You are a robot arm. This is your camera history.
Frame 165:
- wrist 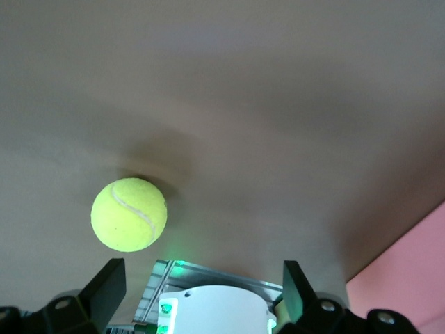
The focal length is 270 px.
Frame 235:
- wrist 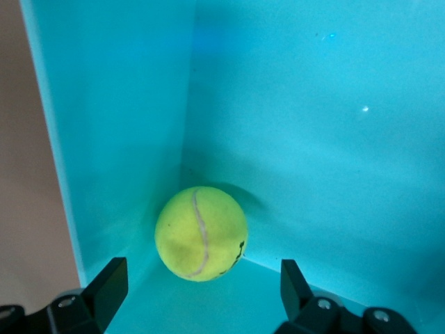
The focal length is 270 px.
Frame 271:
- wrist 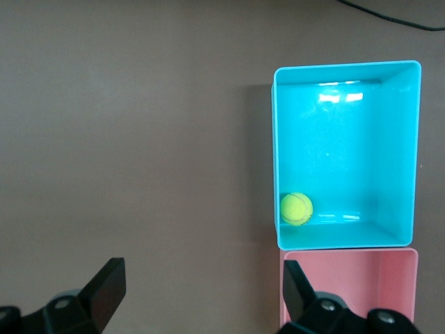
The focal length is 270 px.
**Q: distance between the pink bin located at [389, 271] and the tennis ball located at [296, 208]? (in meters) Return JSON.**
{"result_m": 0.249}

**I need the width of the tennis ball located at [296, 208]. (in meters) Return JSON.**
{"result_m": 0.061}

